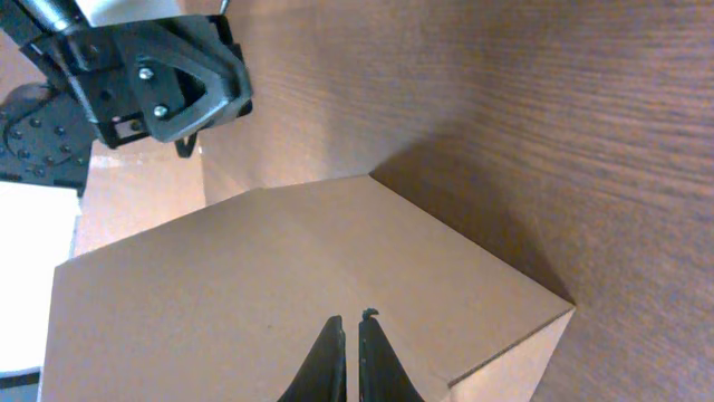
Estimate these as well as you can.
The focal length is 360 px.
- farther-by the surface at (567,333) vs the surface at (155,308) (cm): 3.7
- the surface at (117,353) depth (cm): 13.6
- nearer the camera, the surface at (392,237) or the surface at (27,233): surface at (392,237)
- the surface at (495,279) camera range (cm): 20.2
